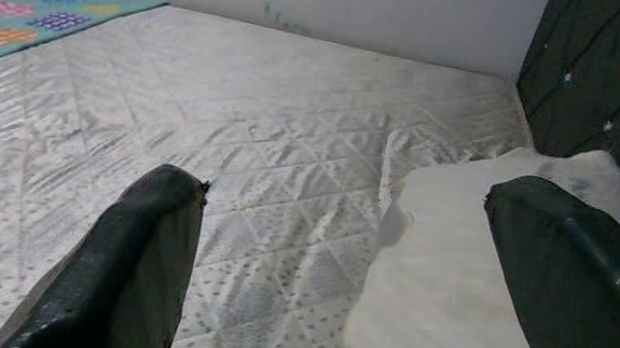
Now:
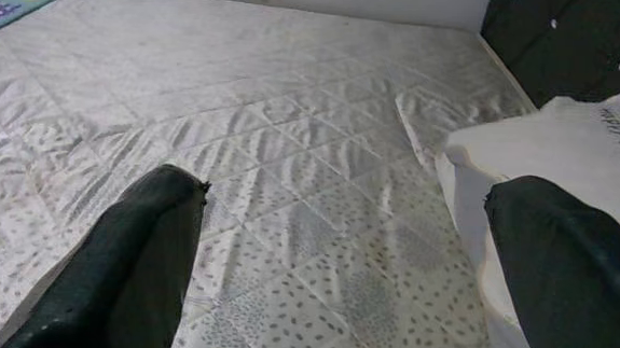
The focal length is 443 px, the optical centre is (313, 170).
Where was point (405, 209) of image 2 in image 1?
[338, 236]
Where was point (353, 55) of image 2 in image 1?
[366, 89]
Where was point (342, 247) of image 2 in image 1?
[253, 258]
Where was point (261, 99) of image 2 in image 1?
[252, 118]
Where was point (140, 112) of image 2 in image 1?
[139, 115]
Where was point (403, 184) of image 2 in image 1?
[349, 213]
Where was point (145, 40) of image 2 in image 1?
[177, 56]
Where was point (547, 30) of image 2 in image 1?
[560, 84]
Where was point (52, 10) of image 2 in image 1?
[115, 24]
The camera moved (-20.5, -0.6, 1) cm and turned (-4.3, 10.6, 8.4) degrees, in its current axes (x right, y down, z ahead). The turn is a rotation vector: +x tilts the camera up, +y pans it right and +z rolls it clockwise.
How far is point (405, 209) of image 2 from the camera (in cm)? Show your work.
Same point in image 1: (338, 236)
Lens distortion: small
With the camera's turn undone = (338, 236) rotated by (4.3, -10.6, -8.4) degrees = (263, 204)
Shift in x = 263 − 405 = -142 px
Pixels from centre = 263 − 313 = -50 px
Depth = (focal length × move right − pixels from centre × move ahead) / shift = (443 × (-20.5) − (-50) × 1) / (-142) = (-9081.5 − (-50)) / (-142) = -9031.5 / (-142) = 63.6 cm
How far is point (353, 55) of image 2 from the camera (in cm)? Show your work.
Same point in image 1: (366, 89)
Lens distortion: small
With the camera's turn undone = (366, 89) rotated by (4.3, -10.6, -8.4) degrees = (269, 53)
Shift in x = 269 − 353 = -84 px
Pixels from centre = 269 − 313 = -44 px
Depth = (focal length × move right − pixels from centre × move ahead) / shift = (443 × (-20.5) − (-44) × 1) / (-84) = (-9081.5 − (-44)) / (-84) = -9037.5 / (-84) = 107.6 cm
